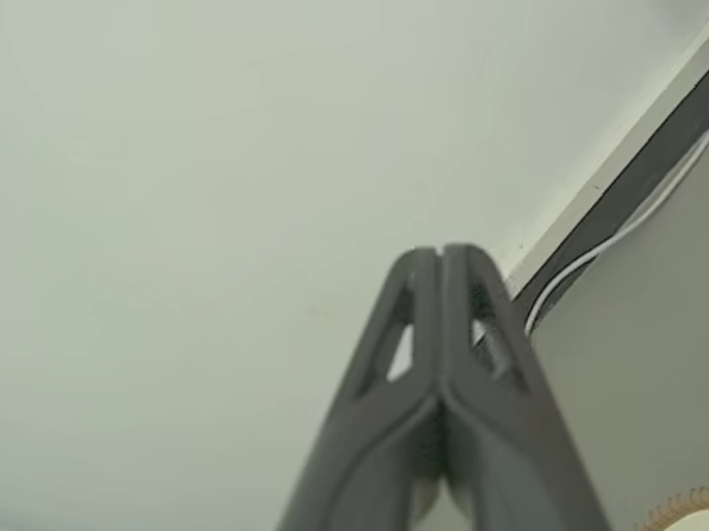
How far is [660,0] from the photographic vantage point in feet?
1.99

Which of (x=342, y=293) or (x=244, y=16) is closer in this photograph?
(x=244, y=16)

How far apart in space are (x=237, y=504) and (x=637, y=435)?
49.4cm

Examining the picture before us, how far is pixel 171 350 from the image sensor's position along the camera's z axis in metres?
0.79

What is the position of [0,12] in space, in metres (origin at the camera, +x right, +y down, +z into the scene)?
(-0.238, -0.172, 0.570)

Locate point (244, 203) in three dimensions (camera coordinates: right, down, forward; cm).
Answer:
(-8.8, -5.1, 69.3)

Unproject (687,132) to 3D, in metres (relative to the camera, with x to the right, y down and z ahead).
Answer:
(0.267, -0.106, 0.645)

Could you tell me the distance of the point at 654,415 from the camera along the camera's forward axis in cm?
58.4

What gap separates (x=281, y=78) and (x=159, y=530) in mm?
529

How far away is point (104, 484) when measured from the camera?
89.2 cm

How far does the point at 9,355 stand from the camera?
76.9 cm

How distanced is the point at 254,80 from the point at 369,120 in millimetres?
95

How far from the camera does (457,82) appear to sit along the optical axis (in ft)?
2.09

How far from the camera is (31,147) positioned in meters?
0.64

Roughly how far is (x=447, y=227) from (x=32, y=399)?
1.365 feet

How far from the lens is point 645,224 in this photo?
0.65 metres

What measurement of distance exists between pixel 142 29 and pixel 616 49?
1.166ft

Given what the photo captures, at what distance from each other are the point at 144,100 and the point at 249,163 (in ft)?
0.31

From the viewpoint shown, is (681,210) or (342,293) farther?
(342,293)

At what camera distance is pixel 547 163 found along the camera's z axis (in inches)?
27.28
